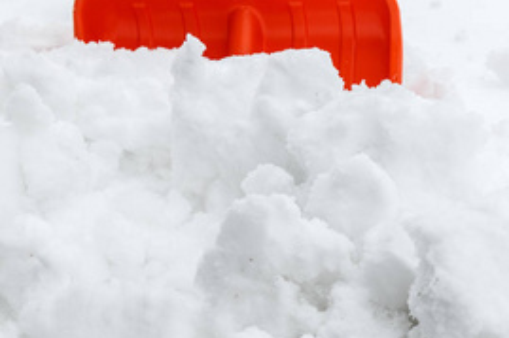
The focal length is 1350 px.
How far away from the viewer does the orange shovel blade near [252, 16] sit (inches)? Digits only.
80.5
